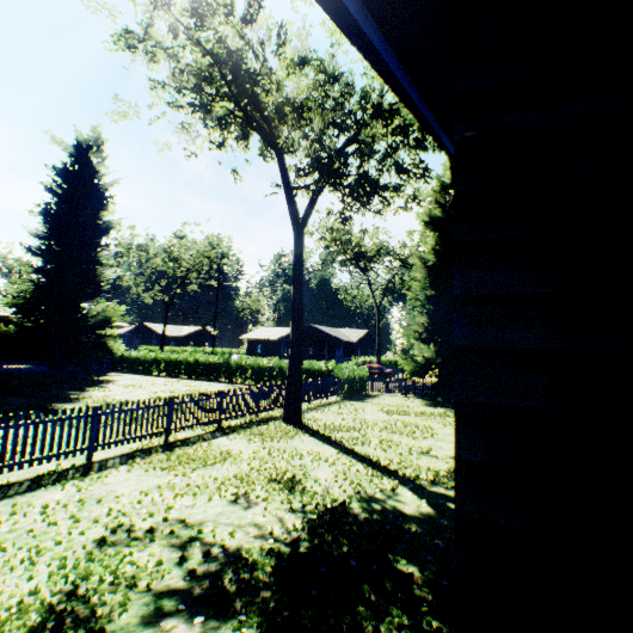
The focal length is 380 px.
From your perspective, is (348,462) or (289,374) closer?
(348,462)

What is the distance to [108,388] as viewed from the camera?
24852mm

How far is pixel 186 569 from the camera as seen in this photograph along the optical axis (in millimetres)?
5486

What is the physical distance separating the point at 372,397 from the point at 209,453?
16641mm

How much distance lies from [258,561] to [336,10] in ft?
20.7

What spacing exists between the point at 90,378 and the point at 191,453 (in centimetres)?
2424

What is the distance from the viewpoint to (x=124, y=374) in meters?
35.8

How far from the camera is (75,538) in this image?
20.5 ft

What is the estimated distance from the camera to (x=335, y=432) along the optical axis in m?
14.5

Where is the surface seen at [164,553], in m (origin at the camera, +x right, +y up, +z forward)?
(-2.22, -3.47, 5.87)

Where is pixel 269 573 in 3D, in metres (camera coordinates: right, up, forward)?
(-0.62, -3.45, 5.35)

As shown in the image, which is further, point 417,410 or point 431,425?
point 417,410

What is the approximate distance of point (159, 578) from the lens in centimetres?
525

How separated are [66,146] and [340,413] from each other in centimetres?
3056

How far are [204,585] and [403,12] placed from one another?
6.27m

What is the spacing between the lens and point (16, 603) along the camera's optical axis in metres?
4.71

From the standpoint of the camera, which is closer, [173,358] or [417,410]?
[417,410]

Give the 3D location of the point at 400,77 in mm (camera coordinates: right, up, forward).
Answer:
(593, 1675, 2574)

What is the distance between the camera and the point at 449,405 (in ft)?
77.4

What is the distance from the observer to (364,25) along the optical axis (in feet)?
6.10

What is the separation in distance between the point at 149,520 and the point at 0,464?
4.02 meters

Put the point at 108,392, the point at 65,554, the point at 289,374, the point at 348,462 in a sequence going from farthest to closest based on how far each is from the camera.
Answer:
the point at 108,392, the point at 289,374, the point at 348,462, the point at 65,554

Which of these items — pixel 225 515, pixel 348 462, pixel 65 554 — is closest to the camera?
pixel 65 554
